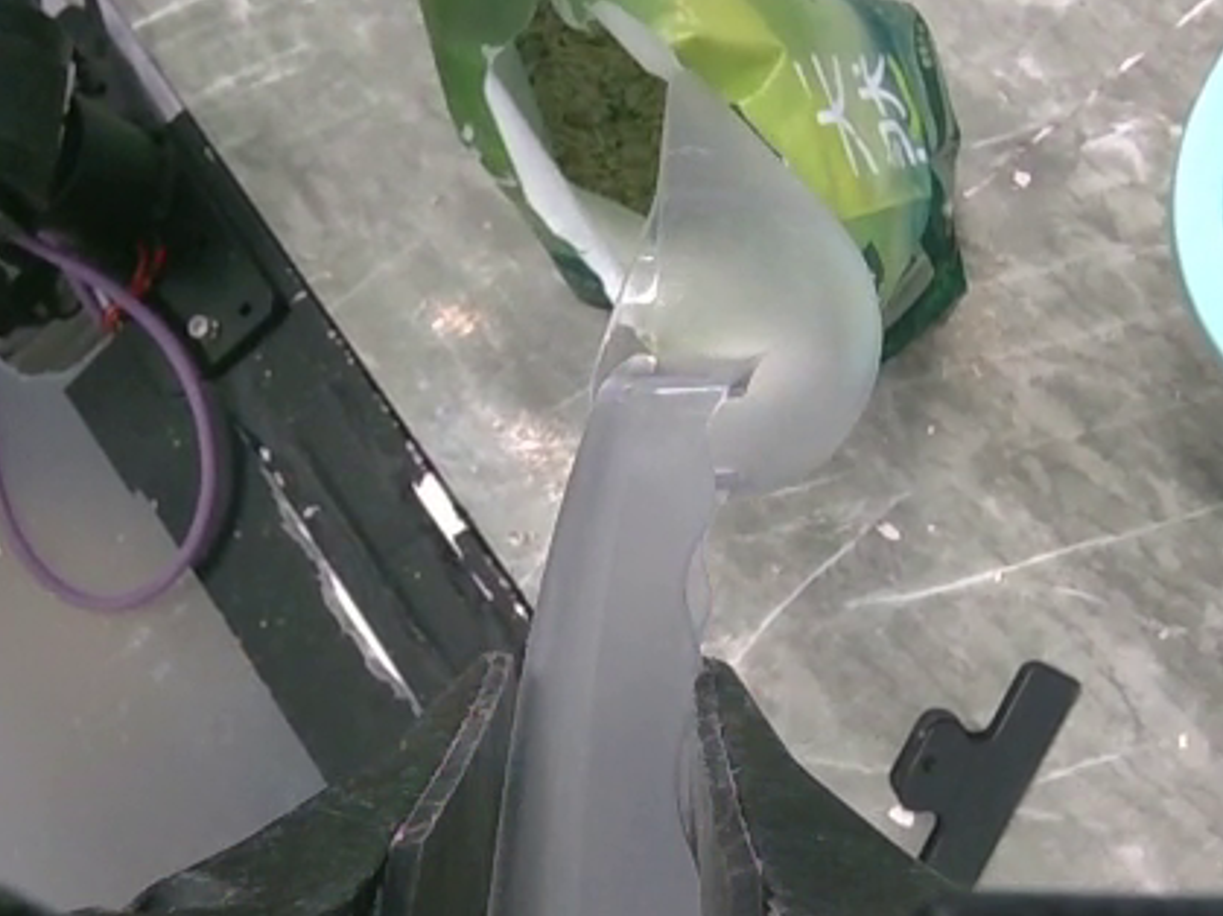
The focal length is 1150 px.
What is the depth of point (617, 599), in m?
0.149
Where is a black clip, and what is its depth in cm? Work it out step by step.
Position in the image: (955, 774)
Edge pixels: (914, 726), (1027, 788)
Size in the image = √((1027 − 914)² + (788 − 726)²) = 129 px
Real size ≈ 4.5 cm
Depth = focal length × real size / size in the image = 1150 × 4.5 / 129 = 40.1 cm
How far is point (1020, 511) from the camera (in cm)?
42.5
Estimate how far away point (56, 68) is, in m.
0.430
